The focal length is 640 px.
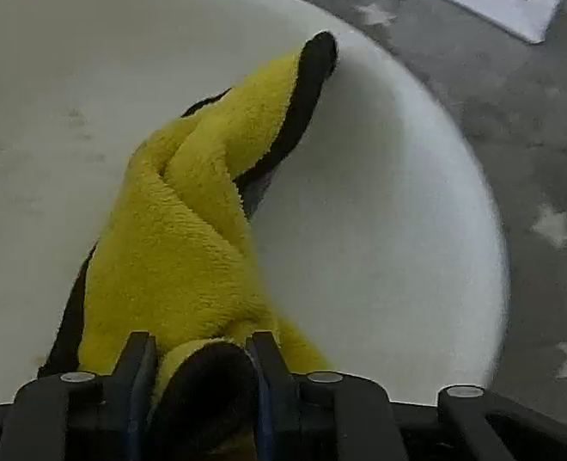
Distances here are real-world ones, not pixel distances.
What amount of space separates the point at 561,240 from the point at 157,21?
0.21m

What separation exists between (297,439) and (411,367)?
106 millimetres

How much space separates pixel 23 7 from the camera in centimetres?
22.9

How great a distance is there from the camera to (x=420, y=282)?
21.1cm

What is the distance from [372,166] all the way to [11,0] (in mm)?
156

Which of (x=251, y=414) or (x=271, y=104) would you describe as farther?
(x=271, y=104)

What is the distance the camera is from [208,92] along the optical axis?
263mm

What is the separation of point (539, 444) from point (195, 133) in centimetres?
10.3

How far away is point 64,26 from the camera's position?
24.3 centimetres

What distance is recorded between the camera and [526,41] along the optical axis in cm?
37.9

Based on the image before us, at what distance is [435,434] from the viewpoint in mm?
87

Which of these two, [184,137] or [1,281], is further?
[1,281]

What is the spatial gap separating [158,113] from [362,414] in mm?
193

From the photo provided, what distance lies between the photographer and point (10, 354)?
0.596 ft

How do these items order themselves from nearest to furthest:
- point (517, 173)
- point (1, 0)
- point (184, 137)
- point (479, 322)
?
1. point (184, 137)
2. point (479, 322)
3. point (1, 0)
4. point (517, 173)

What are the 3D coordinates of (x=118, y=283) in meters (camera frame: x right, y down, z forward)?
(-0.037, 0.012, 0.141)

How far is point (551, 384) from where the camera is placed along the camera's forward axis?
23.5 cm

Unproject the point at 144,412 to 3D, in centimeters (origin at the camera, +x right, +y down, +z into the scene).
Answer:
(-2.1, 2.9, 9.7)

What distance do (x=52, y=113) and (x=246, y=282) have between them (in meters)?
0.14

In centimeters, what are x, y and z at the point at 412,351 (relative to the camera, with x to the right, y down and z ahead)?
(4.0, 3.7, 19.3)

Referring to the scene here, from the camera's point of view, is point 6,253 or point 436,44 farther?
point 436,44

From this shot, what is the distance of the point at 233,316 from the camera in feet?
0.45

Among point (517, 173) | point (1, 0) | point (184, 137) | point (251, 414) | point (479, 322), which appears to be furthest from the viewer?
point (517, 173)
